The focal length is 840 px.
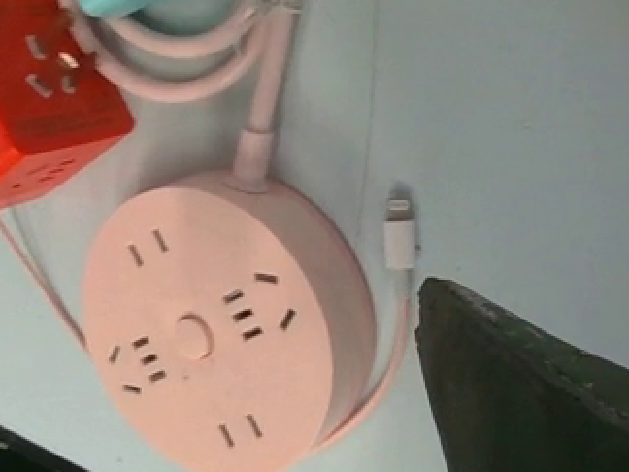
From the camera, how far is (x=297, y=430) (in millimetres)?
260

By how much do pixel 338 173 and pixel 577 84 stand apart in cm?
7.4

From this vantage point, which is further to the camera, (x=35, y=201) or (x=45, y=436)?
(x=45, y=436)

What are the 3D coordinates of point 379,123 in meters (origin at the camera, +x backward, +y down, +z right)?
(-0.254, -0.034, 0.018)

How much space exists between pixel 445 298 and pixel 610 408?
48mm

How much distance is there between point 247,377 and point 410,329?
0.173 ft

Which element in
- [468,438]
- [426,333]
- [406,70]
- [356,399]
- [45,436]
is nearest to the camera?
[468,438]

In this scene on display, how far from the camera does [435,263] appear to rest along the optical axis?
25.7cm

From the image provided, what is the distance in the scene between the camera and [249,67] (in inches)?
10.23

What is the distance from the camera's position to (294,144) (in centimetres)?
26.9

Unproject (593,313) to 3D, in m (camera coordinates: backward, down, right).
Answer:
(-0.239, 0.021, 0.073)

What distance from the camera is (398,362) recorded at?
268 mm

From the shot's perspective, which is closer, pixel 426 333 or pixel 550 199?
pixel 426 333

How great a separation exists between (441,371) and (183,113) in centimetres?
17.3

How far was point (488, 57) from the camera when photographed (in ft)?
0.769

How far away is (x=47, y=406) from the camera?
36.2cm

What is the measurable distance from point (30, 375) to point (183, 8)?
7.27 inches

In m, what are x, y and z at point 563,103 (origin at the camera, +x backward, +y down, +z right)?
(-0.228, -0.035, 0.064)

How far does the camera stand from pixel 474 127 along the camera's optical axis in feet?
0.789

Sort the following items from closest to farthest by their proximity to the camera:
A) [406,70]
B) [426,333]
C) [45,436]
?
[426,333] → [406,70] → [45,436]

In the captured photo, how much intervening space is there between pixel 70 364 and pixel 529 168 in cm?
20.9

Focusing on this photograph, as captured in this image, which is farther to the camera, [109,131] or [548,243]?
[109,131]

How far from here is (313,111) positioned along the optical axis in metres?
0.263
